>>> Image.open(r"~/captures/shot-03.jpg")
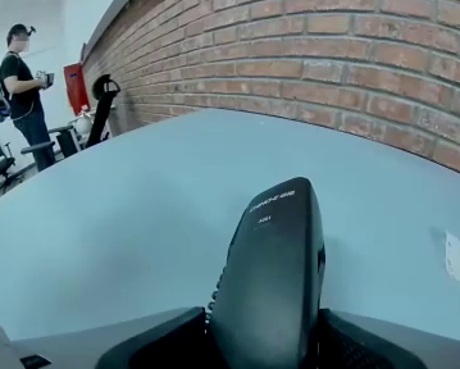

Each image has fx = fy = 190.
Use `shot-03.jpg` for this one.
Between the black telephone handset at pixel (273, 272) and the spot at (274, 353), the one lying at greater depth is the black telephone handset at pixel (273, 272).
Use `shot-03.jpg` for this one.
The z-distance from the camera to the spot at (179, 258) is 18.4 cm.
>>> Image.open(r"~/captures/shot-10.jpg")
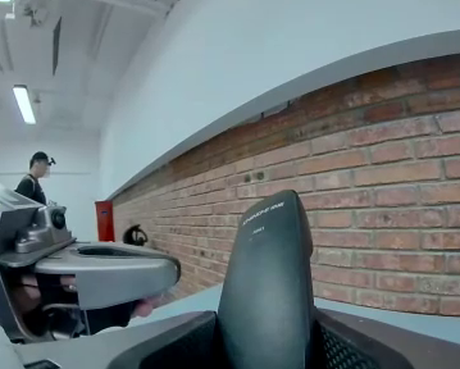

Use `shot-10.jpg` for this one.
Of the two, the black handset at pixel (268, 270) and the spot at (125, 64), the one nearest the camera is the black handset at pixel (268, 270).
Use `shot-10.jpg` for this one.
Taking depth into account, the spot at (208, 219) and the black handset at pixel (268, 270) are 94.3 cm apart.
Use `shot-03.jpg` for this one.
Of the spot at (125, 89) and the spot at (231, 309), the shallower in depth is the spot at (231, 309).
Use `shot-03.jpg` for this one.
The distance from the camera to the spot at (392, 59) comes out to 29.8 cm.
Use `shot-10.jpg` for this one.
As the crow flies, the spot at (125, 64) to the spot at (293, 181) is 305.7 cm.
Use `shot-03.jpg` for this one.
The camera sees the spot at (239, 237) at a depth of 11.8 cm.
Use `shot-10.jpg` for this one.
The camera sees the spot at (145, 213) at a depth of 183.5 cm.
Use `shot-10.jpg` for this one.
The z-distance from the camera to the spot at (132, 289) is 12.0 cm.
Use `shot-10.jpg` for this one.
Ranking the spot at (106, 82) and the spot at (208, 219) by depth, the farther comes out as the spot at (106, 82).
